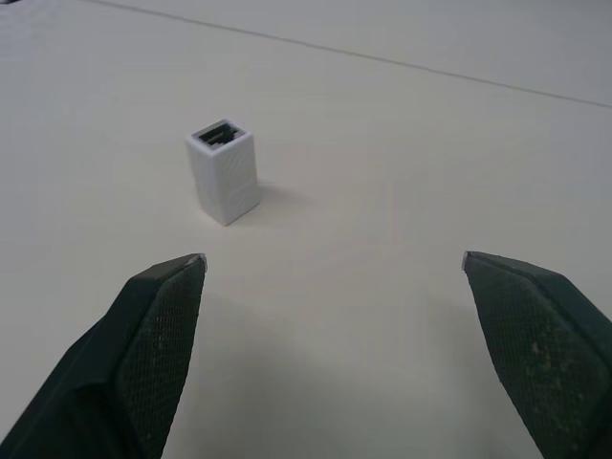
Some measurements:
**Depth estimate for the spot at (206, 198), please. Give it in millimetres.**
The z-distance from the camera to the spot at (206, 198) is 153 mm.

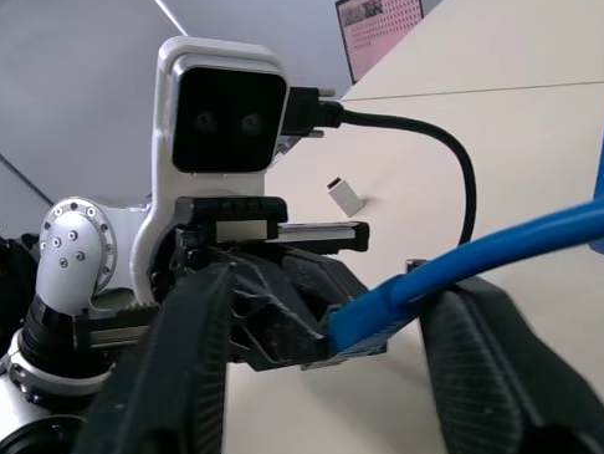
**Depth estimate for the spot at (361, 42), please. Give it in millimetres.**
The z-distance from the camera to the spot at (361, 42) is 1096 mm.

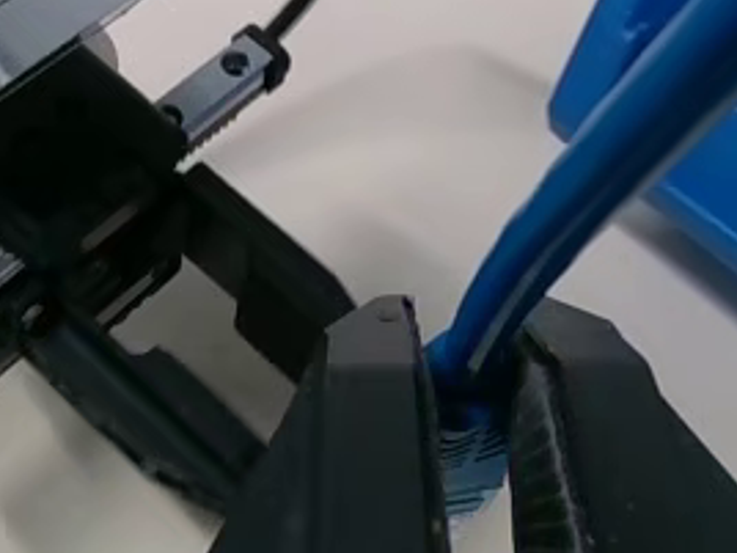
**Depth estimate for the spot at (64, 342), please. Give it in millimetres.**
The z-distance from the camera to the spot at (64, 342) is 194 mm.

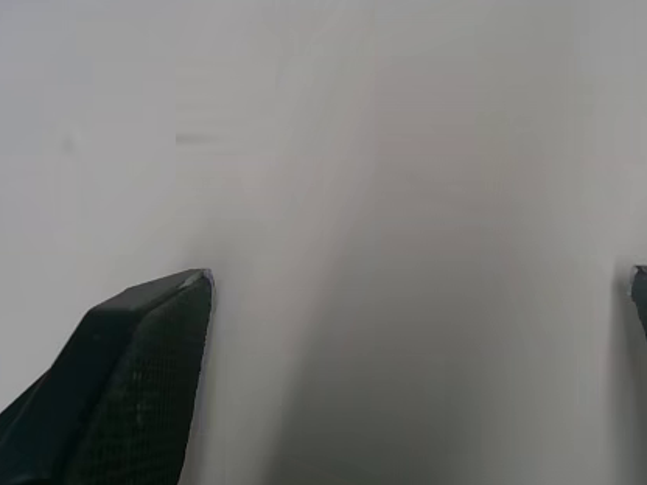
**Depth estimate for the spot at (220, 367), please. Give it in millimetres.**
The z-distance from the camera to the spot at (220, 367) is 103 mm.

